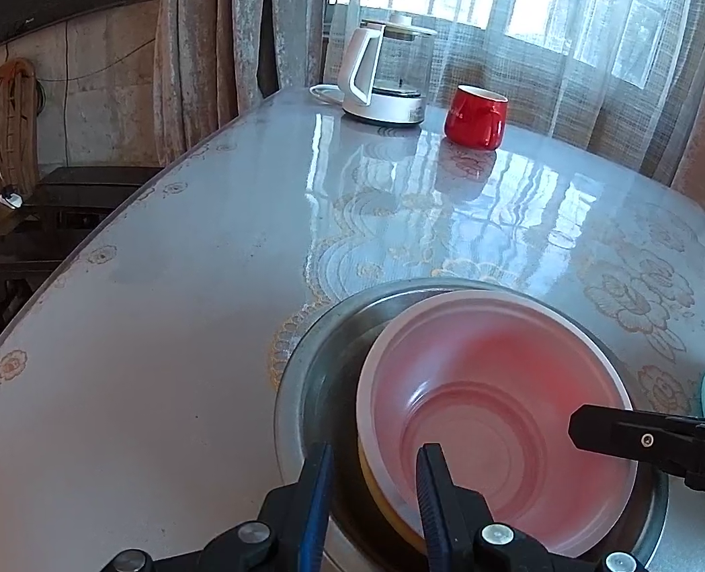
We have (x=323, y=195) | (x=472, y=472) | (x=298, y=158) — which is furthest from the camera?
(x=298, y=158)

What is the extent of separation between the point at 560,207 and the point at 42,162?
1.773 meters

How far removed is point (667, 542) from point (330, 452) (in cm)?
21.2

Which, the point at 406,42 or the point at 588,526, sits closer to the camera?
the point at 588,526

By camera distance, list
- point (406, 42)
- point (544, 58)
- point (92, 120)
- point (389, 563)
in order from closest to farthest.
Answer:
1. point (389, 563)
2. point (406, 42)
3. point (544, 58)
4. point (92, 120)

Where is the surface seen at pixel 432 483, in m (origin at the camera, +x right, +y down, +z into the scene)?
(0.020, 0.050, 0.094)

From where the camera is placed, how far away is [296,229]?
13.54 inches

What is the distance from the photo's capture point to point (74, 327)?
234 millimetres

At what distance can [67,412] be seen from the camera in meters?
0.185

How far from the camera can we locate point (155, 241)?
1.035 ft

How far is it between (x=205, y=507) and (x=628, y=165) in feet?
4.063

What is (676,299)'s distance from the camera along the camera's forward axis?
0.354m

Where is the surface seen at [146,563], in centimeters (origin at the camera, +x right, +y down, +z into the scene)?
(-4.2, 5.3, 6.0)

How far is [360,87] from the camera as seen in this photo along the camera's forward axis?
568 millimetres

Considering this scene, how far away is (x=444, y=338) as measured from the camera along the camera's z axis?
17.4 centimetres

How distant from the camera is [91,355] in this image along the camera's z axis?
21.8 centimetres

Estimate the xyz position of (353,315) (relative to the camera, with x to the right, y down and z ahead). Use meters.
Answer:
(0.001, 0.014, 0.188)

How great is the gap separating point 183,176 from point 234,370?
0.282m

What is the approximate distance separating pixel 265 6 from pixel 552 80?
2.401 ft

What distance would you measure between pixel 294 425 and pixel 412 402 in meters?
0.056

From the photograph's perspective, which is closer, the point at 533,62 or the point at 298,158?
the point at 298,158

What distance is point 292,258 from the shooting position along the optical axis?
1.023 ft

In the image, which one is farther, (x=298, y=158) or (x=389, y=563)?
(x=298, y=158)
